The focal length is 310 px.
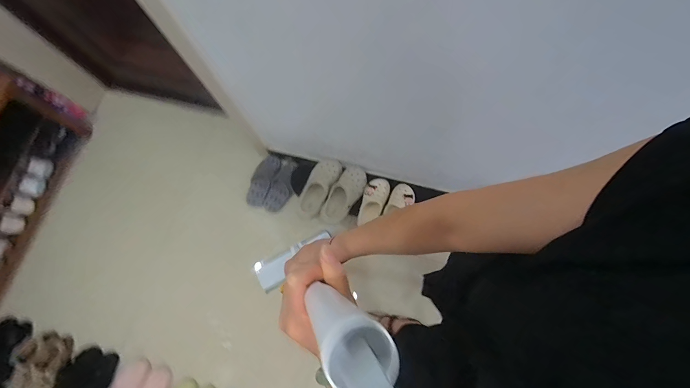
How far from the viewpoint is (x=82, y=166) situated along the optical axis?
4.962 ft

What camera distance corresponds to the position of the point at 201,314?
1.405m

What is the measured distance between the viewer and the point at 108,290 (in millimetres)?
1406

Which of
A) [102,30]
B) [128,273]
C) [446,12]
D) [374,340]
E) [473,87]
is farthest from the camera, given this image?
[128,273]

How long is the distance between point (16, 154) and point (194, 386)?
121.9 cm

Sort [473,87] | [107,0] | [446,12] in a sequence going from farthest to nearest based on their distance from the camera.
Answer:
[107,0] > [473,87] > [446,12]

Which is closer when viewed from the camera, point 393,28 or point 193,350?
point 393,28

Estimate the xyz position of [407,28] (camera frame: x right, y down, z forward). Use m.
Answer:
(0.109, -0.287, 0.546)

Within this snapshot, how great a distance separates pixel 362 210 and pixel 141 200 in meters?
1.122

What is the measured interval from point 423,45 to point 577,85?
0.246 m

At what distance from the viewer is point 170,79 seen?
1.461m

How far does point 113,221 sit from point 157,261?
0.295m

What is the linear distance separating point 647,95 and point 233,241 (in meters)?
1.444

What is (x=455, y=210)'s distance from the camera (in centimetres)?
35.1

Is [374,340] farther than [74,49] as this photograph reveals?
No

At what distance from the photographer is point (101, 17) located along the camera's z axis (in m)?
1.178

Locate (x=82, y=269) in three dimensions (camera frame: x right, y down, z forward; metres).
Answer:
(-1.192, 0.342, 1.427)

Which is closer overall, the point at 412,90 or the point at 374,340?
the point at 374,340

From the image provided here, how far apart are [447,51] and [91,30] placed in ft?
4.752

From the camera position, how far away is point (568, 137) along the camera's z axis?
0.500m

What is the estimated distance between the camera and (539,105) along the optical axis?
0.479 metres

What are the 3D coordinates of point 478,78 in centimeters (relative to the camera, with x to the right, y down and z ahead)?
(22.1, -19.0, 51.7)

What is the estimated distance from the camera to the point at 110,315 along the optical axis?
137.1cm
